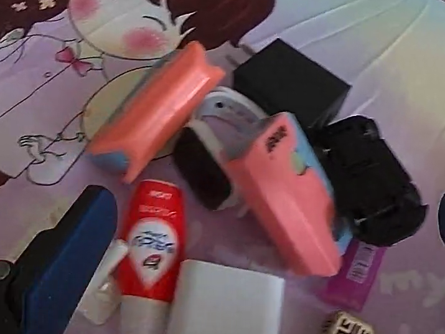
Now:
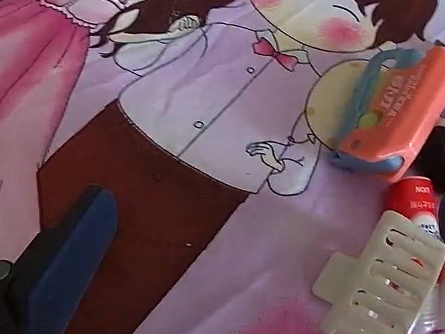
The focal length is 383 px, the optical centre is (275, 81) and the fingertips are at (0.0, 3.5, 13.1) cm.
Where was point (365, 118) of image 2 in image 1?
[114, 117]
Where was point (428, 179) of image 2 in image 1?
[174, 186]
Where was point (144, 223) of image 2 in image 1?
out of view
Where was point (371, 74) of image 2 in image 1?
[144, 78]
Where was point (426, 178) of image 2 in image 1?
[171, 184]
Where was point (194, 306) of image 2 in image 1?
out of view
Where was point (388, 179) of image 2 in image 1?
[123, 179]
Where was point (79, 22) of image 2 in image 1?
out of view
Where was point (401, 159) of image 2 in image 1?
[125, 157]
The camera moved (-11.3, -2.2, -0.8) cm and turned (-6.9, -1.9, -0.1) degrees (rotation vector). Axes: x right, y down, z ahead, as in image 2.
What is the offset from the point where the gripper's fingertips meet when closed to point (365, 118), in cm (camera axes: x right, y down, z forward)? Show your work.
Same point in image 1: (114, 117)
Lens distortion: large, but it mostly cancels out here
Without the rotation = (114, 117) rotated by (6.9, 1.9, 0.1) degrees = (129, 70)
Disparity in x = 129 − 365 = -236 px
Pixels from centre = 129 − 275 = -146 px
Depth = (focal length × move right − pixels from centre × move ahead) ÷ disparity = (383 × (-11.3) − (-146) × (-0.8)) ÷ (-236) = (-4327.9 − 116.8) ÷ (-236) = -4444.7 ÷ (-236) = 18.8 cm
Right of the camera ≈ 4.6 cm
Down from the camera ≈ 1.9 cm
From the fingertips = (right, down, depth) − fingertips = (4.6, 1.9, 18.8) − (0.0, 3.5, 13.1) = (4.6, -1.6, 5.7) cm
If I closed now, would that point be between the fingertips? no
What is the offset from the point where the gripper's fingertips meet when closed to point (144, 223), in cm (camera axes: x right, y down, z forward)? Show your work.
Same point in image 1: out of view, so can't triangulate
Estimated depth ≈ 15.0 cm
Right of the camera ≈ -5.6 cm
Down from the camera ≈ 6.1 cm
From the fingertips = (right, down, depth) − fingertips = (-5.6, 6.1, 15.0) − (0.0, 3.5, 13.1) = (-5.6, 2.6, 1.9) cm
If I closed now, would that point be between the fingertips? no
